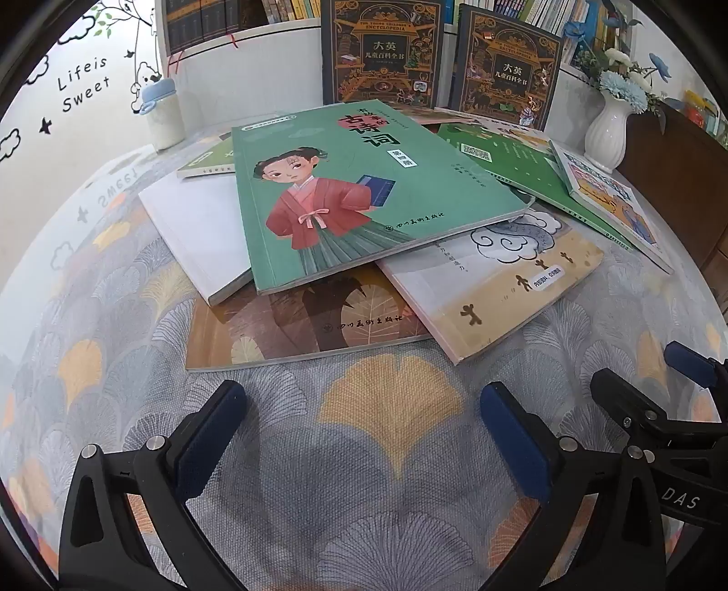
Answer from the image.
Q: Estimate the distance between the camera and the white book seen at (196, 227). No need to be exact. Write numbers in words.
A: one hundred fifty-eight millimetres
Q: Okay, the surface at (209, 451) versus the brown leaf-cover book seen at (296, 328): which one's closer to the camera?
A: the surface at (209, 451)
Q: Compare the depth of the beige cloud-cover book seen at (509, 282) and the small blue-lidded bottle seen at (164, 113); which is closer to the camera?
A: the beige cloud-cover book
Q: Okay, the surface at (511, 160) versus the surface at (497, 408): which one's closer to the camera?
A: the surface at (497, 408)
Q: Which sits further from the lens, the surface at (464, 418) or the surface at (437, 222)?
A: the surface at (437, 222)
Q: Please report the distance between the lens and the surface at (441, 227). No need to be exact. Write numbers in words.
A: one hundred thirty-seven millimetres
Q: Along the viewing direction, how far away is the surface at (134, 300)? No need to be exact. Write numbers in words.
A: one hundred thirty-five millimetres
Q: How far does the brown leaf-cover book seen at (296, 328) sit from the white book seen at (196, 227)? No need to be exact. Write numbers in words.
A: one hundred seven millimetres
